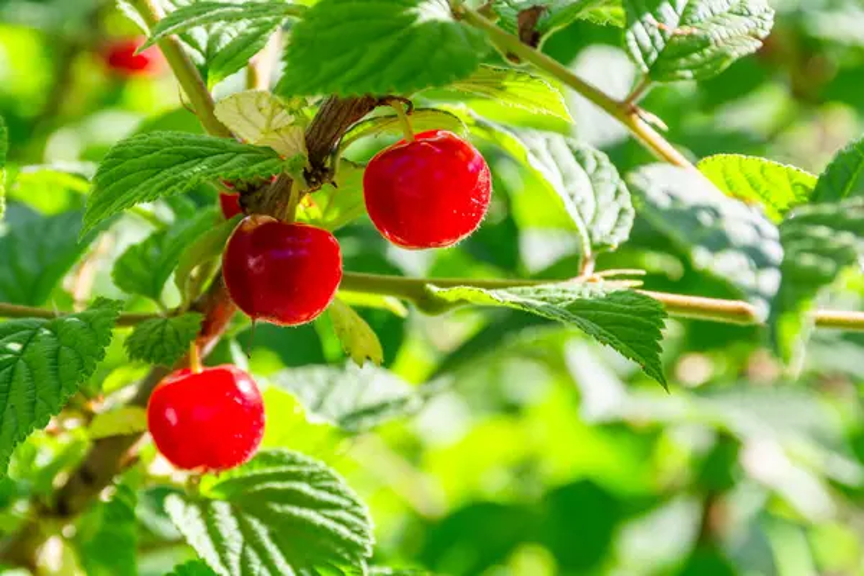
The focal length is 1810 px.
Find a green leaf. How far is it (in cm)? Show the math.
Position in the image: (586, 316)
Endpoints: (431, 287), (661, 336)
Size in the image = sqrt((661 - 431)**2 + (336 - 287)**2) = 235 px
Actual size ~ 2.5 cm
Depth = focal length * actual size / size in the image = 1810 * 2.5 / 235 = 19.3 cm
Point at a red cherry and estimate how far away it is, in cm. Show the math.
Position in the image: (428, 190)
Endpoints: (366, 208), (488, 174)
Size in the image = sqrt((488 - 366)**2 + (208 - 174)**2) = 127 px
Actual size ~ 1.4 cm
Depth = focal length * actual size / size in the image = 1810 * 1.4 / 127 = 20.0 cm
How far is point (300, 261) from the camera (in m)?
0.195
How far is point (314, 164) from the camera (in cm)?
19.1
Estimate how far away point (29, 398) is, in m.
0.189
